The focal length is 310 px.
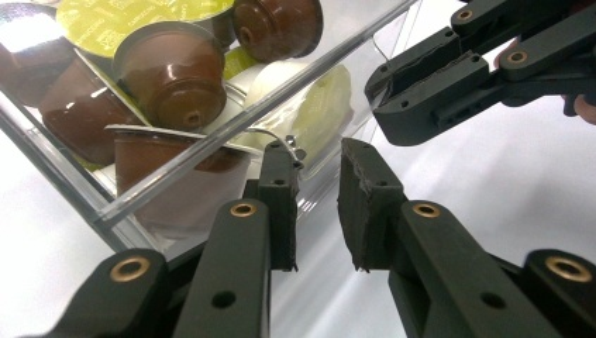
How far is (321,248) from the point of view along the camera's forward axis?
177 millimetres

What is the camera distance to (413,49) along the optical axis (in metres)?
0.12

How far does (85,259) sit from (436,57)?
0.655 ft

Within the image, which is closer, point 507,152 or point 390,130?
point 390,130

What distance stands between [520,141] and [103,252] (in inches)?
11.92

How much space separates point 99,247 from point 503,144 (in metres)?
0.29

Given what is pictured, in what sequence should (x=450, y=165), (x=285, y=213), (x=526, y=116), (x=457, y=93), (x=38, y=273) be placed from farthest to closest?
(x=526, y=116), (x=450, y=165), (x=38, y=273), (x=457, y=93), (x=285, y=213)

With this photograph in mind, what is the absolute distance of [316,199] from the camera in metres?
0.20

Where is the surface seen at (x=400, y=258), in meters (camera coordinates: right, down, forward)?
(0.023, 0.020, 0.067)

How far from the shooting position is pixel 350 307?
0.518ft

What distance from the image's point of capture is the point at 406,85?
0.415 ft

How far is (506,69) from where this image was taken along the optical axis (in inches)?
3.88

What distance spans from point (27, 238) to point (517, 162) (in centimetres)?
32.5

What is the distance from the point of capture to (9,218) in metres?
0.18

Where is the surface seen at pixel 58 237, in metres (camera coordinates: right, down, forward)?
(-0.135, 0.039, 0.172)

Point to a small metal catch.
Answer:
(285, 144)

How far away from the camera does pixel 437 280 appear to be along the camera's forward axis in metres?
0.05

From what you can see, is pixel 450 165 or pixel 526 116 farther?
pixel 526 116
